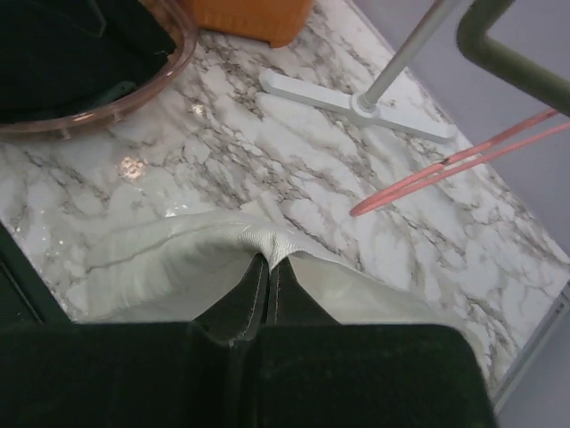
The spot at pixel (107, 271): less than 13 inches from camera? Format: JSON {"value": false}
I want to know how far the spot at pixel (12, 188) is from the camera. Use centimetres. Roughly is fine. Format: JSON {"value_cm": 45}
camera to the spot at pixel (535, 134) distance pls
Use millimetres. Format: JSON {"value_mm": 592}
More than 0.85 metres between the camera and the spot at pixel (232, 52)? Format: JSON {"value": false}
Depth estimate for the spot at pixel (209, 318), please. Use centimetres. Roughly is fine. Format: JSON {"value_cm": 8}
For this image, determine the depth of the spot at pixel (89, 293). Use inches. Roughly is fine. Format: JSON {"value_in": 17}
